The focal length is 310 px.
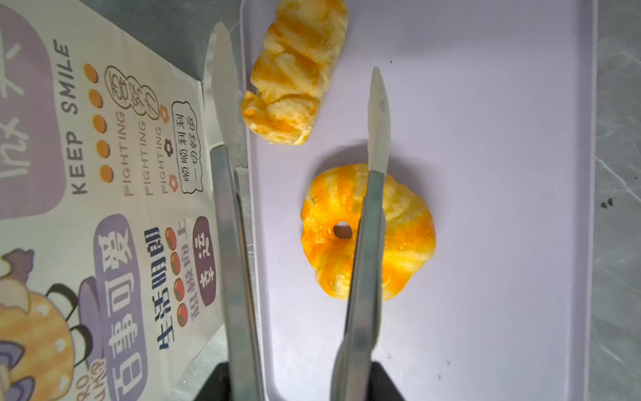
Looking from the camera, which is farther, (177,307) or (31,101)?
(177,307)

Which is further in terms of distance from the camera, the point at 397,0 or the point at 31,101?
the point at 397,0

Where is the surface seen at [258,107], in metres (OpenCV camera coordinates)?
(-0.048, -0.067, 0.234)

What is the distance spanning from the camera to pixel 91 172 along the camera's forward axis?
13.6 centimetres

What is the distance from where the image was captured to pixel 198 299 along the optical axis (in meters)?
0.236

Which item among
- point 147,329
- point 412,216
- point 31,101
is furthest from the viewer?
point 412,216

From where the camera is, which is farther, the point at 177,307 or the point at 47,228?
the point at 177,307

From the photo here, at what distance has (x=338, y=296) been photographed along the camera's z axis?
0.841ft

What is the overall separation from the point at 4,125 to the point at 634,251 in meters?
0.400

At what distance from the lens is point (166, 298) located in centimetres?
18.9

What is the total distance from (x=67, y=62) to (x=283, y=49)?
14.0cm

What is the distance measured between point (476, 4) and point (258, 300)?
29.6 cm

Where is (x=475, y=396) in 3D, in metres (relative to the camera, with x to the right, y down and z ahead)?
(0.134, 0.162, 0.281)

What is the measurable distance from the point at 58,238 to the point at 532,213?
0.315 meters

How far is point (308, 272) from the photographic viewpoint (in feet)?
0.931

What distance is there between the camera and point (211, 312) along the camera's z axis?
258mm

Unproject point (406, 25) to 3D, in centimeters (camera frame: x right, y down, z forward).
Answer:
(6.9, -13.5, 26.0)

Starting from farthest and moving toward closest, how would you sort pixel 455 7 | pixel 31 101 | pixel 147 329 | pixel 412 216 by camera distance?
1. pixel 455 7
2. pixel 412 216
3. pixel 147 329
4. pixel 31 101

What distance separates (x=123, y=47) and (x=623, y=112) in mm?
359

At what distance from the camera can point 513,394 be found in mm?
279

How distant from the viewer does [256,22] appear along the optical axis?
0.270 meters

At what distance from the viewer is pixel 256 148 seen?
0.913 feet

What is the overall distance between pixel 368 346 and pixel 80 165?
139 mm
